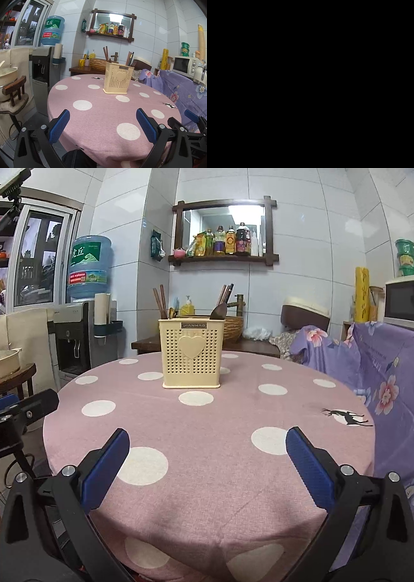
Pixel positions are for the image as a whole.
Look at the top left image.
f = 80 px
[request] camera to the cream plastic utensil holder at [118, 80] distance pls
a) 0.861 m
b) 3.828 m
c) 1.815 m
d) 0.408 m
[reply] d)
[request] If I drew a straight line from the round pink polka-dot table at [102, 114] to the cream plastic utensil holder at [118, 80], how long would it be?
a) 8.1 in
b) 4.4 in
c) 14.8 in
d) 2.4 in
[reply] a)
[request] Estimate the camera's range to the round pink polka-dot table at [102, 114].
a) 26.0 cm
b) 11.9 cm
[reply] a)
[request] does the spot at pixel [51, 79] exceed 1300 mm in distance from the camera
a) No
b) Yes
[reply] a)
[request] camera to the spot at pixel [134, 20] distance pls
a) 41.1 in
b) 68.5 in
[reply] a)
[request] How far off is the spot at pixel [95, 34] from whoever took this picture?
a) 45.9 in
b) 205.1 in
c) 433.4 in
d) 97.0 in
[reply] a)
